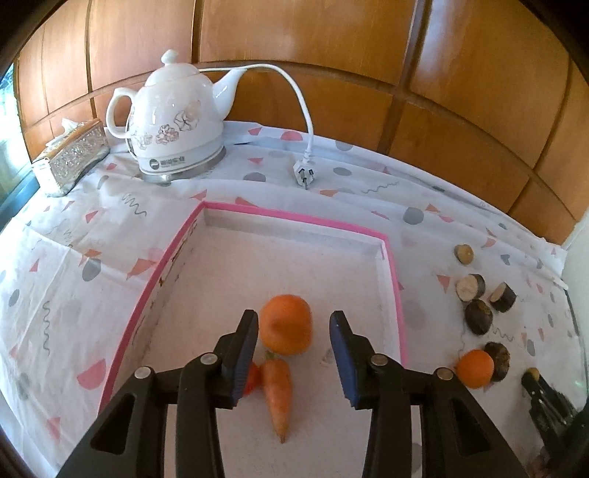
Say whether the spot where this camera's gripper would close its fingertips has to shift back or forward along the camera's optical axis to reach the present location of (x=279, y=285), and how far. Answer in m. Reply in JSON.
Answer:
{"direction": "forward", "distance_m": 0.058}

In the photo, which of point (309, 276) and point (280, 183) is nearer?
point (309, 276)

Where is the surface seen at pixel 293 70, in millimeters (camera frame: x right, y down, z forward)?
(1, -312, 286)

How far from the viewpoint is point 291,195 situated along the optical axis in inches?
9.81

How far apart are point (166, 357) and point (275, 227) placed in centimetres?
15.0

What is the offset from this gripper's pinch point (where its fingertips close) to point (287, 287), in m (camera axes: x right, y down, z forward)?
(-0.004, -0.008, 0.057)

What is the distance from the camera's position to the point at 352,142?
0.368 m

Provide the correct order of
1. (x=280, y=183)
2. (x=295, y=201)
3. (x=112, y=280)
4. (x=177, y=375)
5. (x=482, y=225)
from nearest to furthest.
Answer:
(x=177, y=375) → (x=112, y=280) → (x=295, y=201) → (x=280, y=183) → (x=482, y=225)

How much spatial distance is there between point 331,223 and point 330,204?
0.049 metres

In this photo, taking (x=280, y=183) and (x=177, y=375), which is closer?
(x=177, y=375)

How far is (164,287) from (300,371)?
0.123m

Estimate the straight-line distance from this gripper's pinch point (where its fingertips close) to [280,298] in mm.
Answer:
14

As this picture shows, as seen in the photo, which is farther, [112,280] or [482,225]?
[482,225]

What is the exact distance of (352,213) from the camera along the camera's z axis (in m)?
0.251

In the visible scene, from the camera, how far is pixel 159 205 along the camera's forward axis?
23.0cm

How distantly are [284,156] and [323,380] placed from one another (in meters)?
0.325

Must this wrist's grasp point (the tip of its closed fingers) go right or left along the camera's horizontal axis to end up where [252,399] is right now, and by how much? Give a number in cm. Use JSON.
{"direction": "left", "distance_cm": 2.6}

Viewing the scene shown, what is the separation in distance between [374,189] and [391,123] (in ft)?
0.472

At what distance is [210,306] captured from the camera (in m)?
0.168

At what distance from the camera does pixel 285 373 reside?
0.126 metres

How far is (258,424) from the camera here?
11.5cm

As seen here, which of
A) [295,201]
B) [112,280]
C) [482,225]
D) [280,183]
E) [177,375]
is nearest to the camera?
[177,375]

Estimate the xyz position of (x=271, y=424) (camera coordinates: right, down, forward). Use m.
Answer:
(-0.014, 0.109, 0.116)

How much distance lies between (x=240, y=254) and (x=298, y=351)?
10.7cm

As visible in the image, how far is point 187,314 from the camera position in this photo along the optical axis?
0.160 metres

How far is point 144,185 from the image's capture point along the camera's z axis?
27.0 cm

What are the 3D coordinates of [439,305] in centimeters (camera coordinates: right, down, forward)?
(15.6, 5.3, 20.1)
